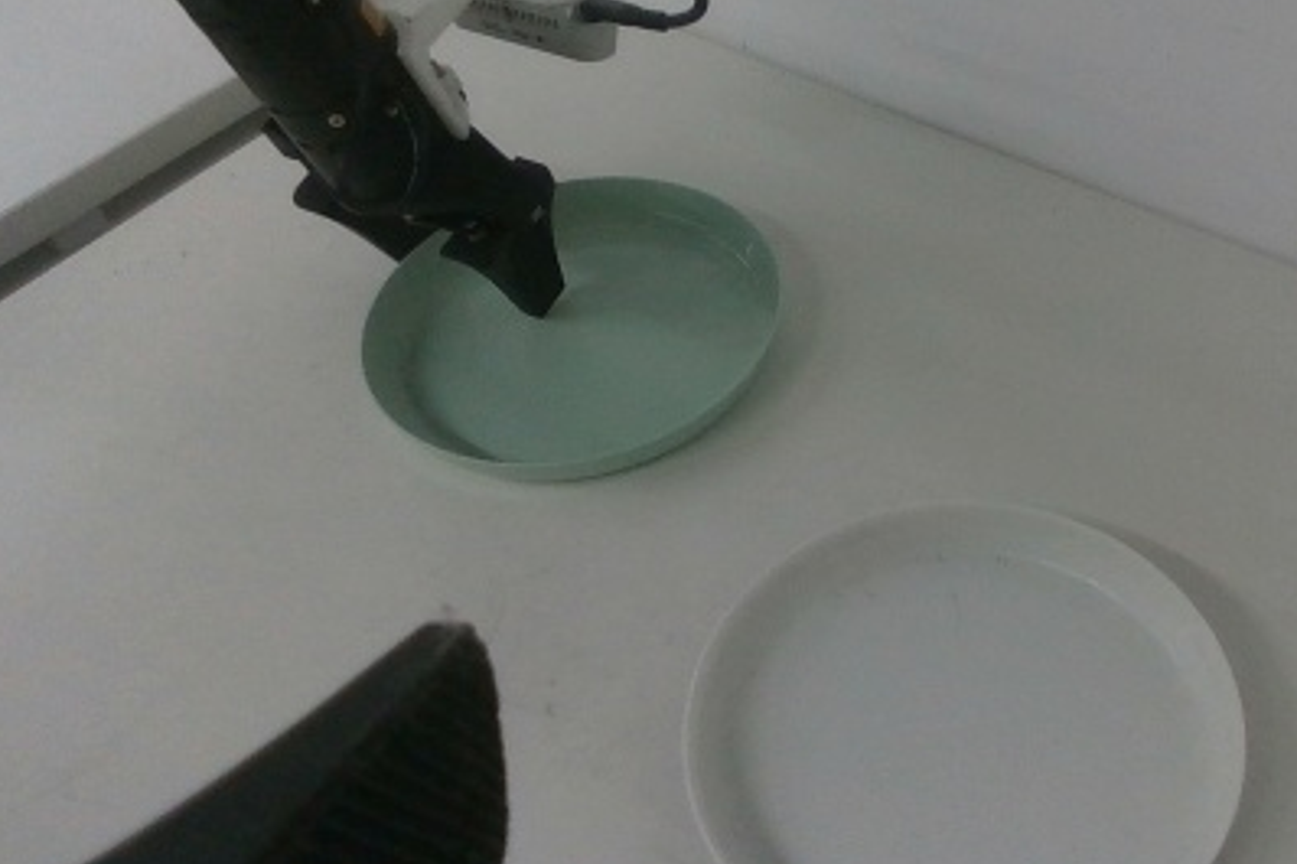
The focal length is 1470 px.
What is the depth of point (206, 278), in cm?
69.7
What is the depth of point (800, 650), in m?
0.54
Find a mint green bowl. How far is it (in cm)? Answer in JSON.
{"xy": [578, 392], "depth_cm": 63.3}
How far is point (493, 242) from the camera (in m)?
0.63
